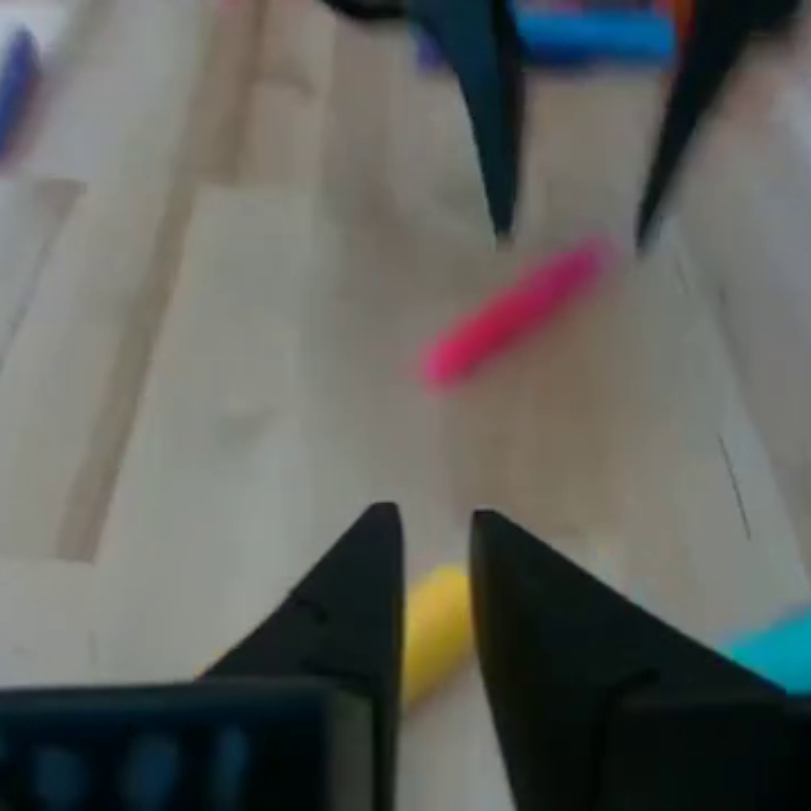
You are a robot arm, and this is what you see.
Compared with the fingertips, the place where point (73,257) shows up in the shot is higher.
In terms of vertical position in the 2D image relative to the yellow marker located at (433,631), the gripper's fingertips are further up.
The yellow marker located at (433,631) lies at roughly 150 millimetres from the camera.
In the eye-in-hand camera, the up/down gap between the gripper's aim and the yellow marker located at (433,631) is 39 millimetres down.
